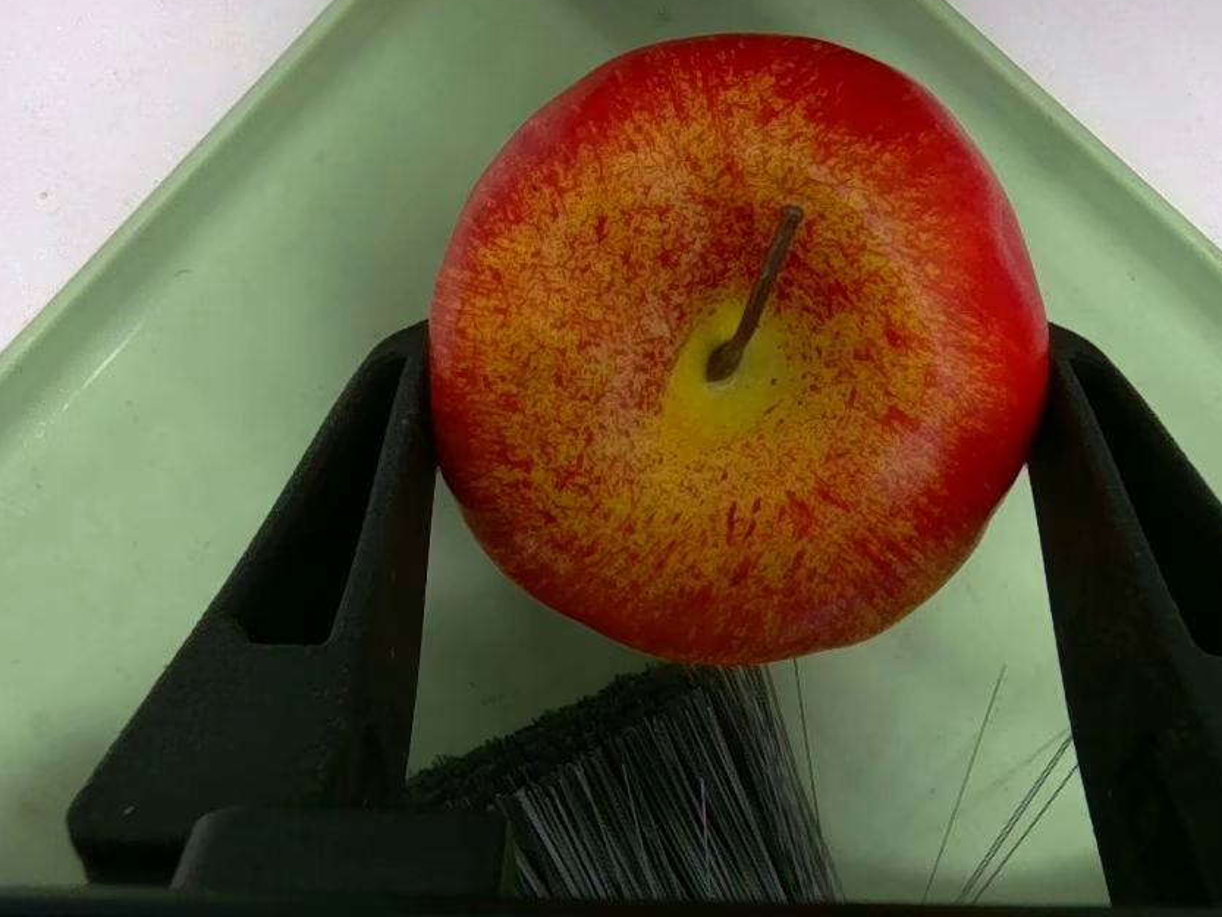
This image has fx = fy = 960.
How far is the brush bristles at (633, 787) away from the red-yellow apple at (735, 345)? 71 mm
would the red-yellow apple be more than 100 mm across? no
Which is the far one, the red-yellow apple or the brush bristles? the brush bristles
